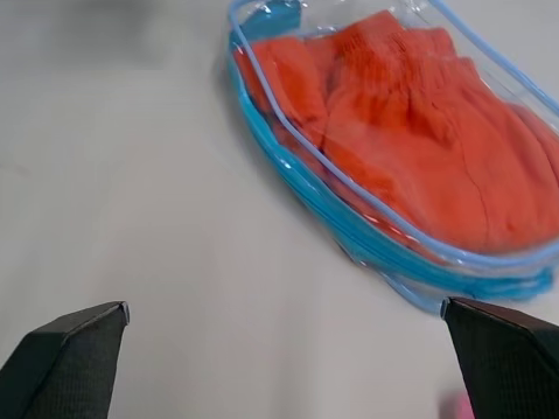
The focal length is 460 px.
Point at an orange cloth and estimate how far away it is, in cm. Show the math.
Position in the image: (383, 95)
Endpoints: (324, 37), (544, 241)
Size in pixels = sqrt((544 - 324)^2 + (241 - 37)^2) = 300 px
Physical size: about 19.5 cm
Distance = focal length * physical size / size in pixels = 460 * 19.5 / 300 = 29.9 cm
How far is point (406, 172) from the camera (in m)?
0.249
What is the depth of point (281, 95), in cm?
26.3
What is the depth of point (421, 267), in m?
0.223
